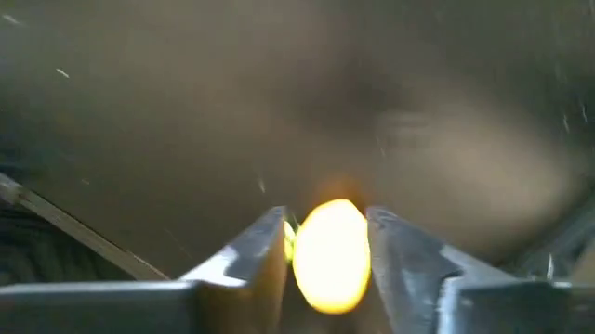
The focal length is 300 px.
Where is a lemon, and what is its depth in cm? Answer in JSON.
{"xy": [331, 249], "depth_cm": 20.0}
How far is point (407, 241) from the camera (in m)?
0.077
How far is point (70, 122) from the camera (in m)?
0.257
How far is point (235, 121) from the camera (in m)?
0.233
